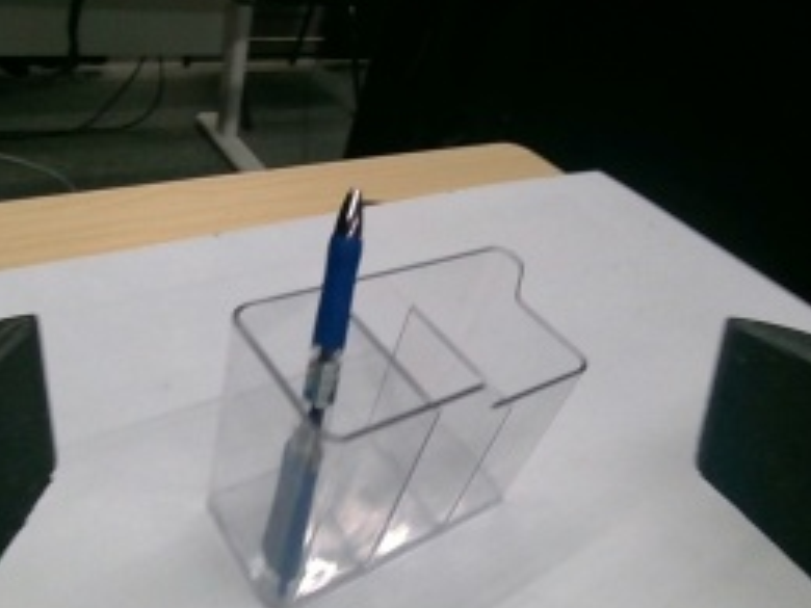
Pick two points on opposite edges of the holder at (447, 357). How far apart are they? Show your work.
Physical size: about 14.8 cm
Edges: (209, 486), (541, 320)
Size in the image = sqrt((541 - 209)^2 + (486 - 320)^2) = 371 px
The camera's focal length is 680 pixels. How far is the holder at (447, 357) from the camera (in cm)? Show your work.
Depth = focal length * physical size / size in the image = 680 * 14.8 / 371 = 27.1 cm
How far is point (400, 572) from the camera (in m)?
0.273
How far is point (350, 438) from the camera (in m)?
0.186
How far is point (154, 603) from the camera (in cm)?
24.3
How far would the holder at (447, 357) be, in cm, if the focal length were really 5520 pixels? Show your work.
Depth = focal length * physical size / size in the image = 5520 * 14.8 / 371 = 220.2 cm
